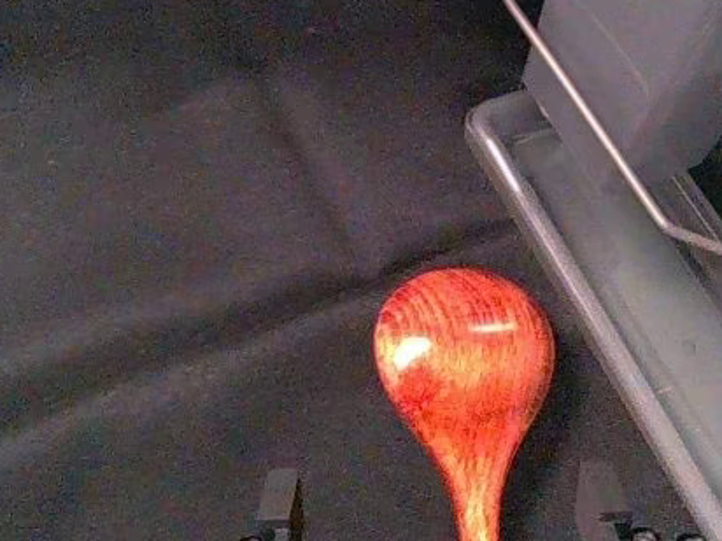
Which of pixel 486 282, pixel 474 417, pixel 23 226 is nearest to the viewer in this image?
pixel 474 417

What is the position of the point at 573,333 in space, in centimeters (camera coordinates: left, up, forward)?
(-7.9, -2.3, 25.3)

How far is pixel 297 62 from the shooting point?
0.31 meters

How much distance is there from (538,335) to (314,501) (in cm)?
9.5

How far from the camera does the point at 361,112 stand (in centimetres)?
29.7

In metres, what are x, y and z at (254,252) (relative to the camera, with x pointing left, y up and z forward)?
(0.041, 0.007, 0.275)

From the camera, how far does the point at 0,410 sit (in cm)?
25.6

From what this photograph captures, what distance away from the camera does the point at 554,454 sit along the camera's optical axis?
24.1 cm

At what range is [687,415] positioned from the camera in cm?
23.9

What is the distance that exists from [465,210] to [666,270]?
8.1 centimetres

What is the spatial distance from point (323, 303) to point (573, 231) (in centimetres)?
10.1

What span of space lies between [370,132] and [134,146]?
0.10m

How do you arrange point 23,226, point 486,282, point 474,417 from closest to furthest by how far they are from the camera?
point 474,417 < point 486,282 < point 23,226

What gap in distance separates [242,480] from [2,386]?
9.6cm

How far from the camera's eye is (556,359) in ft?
0.82

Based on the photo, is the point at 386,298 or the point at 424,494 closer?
the point at 424,494

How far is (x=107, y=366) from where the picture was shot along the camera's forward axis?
261 millimetres

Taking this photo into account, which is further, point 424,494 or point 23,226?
point 23,226

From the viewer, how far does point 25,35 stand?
1.050 ft

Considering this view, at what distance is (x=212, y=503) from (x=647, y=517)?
0.481 ft

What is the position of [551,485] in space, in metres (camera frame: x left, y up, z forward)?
(-0.066, -0.074, 0.238)

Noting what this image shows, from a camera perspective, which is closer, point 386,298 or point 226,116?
point 386,298

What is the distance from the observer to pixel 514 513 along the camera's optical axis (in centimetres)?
23.6
